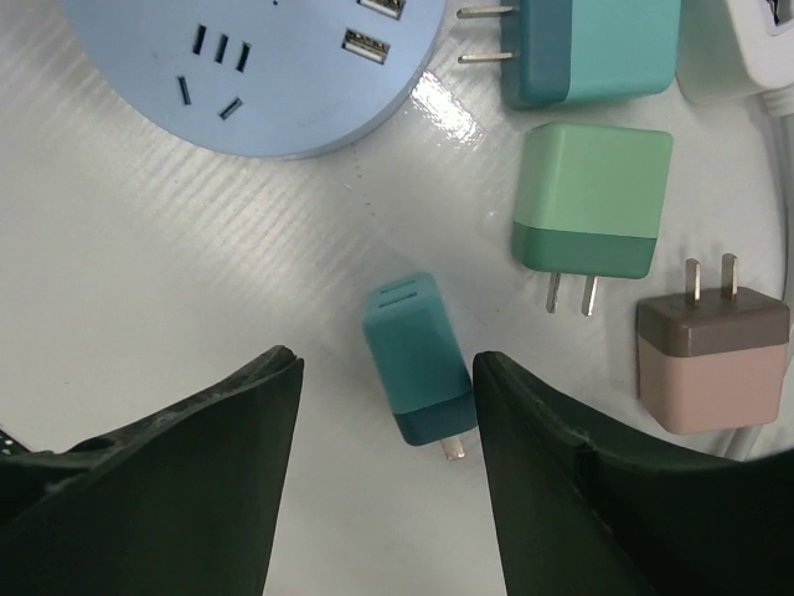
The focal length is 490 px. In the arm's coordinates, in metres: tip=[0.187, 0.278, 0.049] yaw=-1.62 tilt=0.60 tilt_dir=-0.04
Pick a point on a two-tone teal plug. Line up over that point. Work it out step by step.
Two-tone teal plug: at (410, 334)
Spot straight below the gripper: (385, 355)
Error right in the image ~ 0.007 m
Error up in the image ~ 0.007 m
Image right, in the arm's axes = (cos(yaw), sin(yaw)) = (cos(-1.62), sin(-1.62)) = (-0.049, -0.999)
Image up, in the arm's axes = (-sin(yaw), cos(yaw)) = (0.999, -0.049)
Move = error right * image right + error up * image up = 0.007 * (-0.049, -0.999) + 0.007 * (0.999, -0.049) = (0.007, -0.007) m
New position = tip + move = (0.187, 0.278) + (0.007, -0.007) = (0.194, 0.271) m
Length of the move = sqrt(0.007**2 + (-0.007)**2) = 0.010 m
Already lined up (within 0.02 m)? 0.010 < 0.02, so yes
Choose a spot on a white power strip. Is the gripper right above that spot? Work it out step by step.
White power strip: at (243, 77)
Spot straight below the gripper: (385, 355)
Error right in the image ~ -0.040 m
Error up in the image ~ 0.079 m
Image right, in the arm's axes = (cos(yaw), sin(yaw)) = (cos(-1.62), sin(-1.62)) = (-0.049, -0.999)
Image up, in the arm's axes = (-sin(yaw), cos(yaw)) = (0.999, -0.049)
Move = error right * image right + error up * image up = -0.040 * (-0.049, -0.999) + 0.079 * (0.999, -0.049) = (0.081, 0.036) m
New position = tip + move = (0.187, 0.278) + (0.081, 0.036) = (0.268, 0.314) m
Length of the move = sqrt(0.081**2 + 0.036**2) = 0.089 m
Lined up (within 0.02 m)? 0.089 >= 0.02, so no
